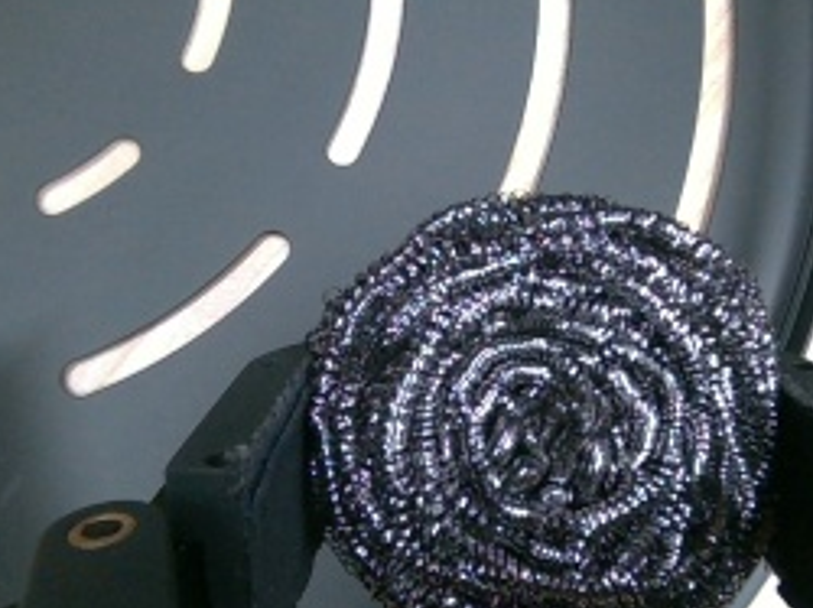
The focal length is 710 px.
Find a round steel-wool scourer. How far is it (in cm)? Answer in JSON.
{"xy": [544, 352], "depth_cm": 8.0}
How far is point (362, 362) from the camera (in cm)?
8.3
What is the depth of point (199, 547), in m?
0.07
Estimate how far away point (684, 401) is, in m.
0.08
